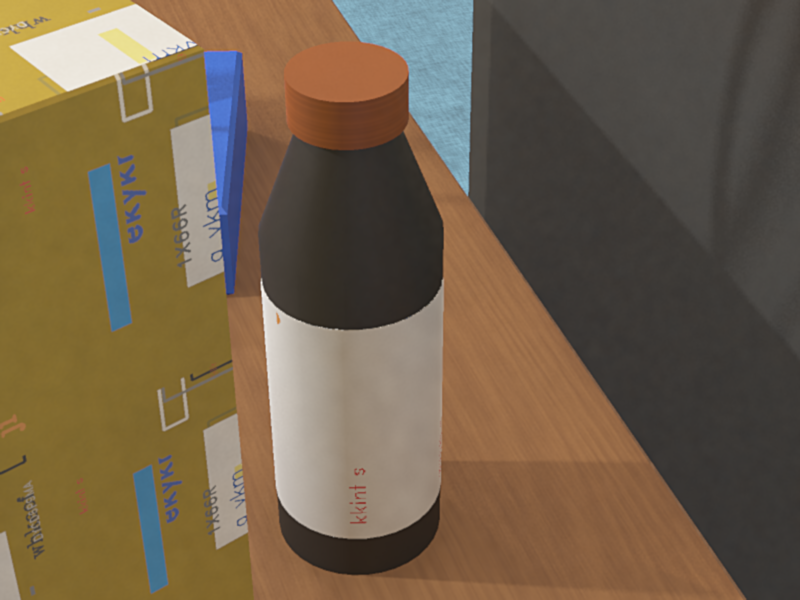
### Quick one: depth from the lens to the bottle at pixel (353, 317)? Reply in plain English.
Its depth is about 0.389 meters.

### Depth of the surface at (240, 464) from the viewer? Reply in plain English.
About 0.317 meters.

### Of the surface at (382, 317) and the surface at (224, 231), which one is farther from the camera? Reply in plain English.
My answer is the surface at (224, 231).

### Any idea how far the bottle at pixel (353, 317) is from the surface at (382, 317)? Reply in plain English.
Around 0.007 meters.

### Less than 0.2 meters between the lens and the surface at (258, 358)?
Nope.

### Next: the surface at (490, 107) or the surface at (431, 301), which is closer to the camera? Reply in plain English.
The surface at (431, 301) is closer.

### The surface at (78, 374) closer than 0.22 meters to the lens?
Nope.

